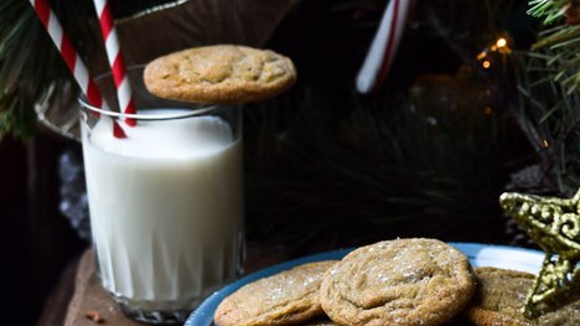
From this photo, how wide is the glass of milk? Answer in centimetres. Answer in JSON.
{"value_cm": 7.7}
